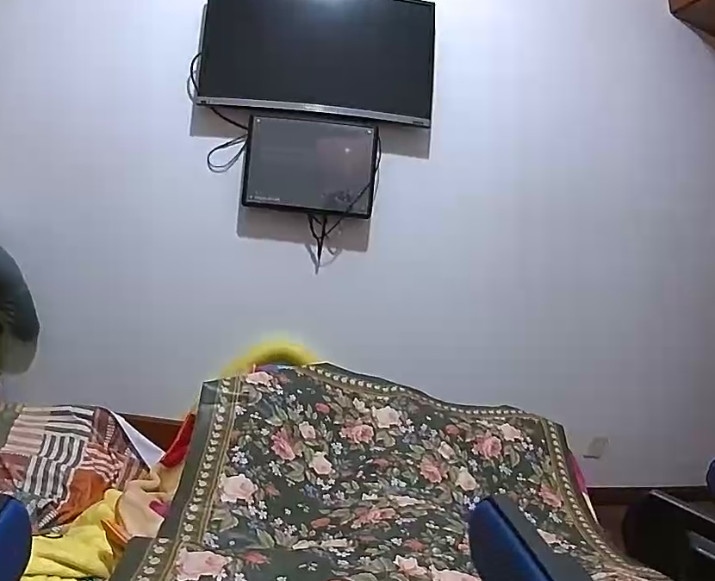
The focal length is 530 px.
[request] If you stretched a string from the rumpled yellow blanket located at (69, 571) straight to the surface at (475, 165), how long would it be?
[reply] 159.6 centimeters.
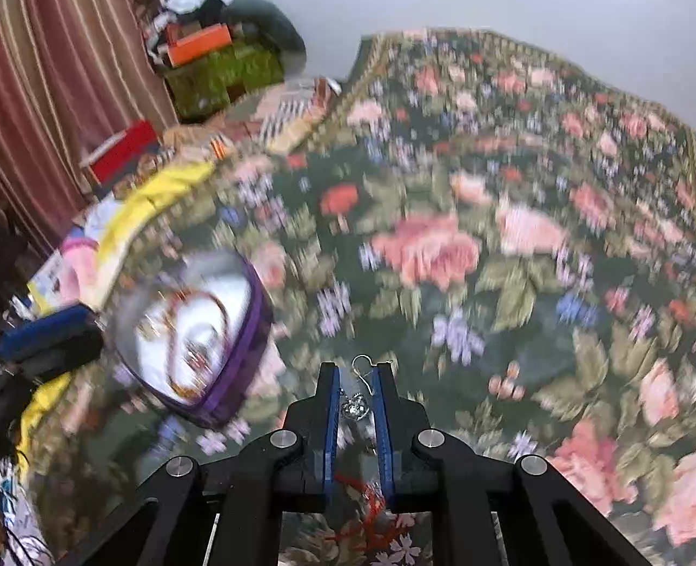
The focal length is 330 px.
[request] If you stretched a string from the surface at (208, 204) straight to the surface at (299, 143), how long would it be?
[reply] 24.7 centimeters.
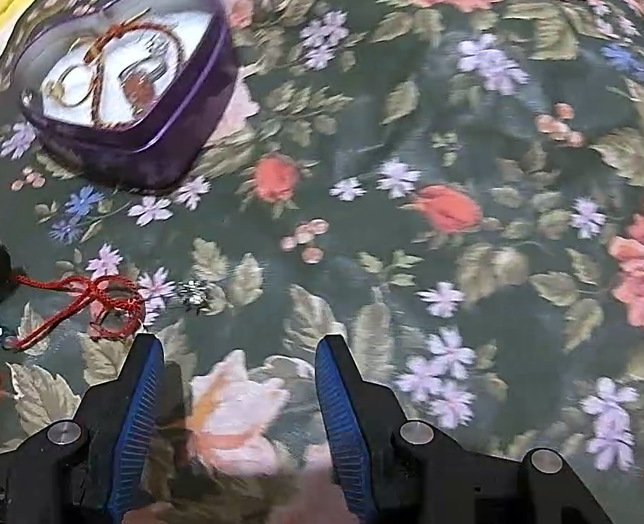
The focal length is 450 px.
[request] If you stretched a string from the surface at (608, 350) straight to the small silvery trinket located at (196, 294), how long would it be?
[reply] 13.8 centimeters.
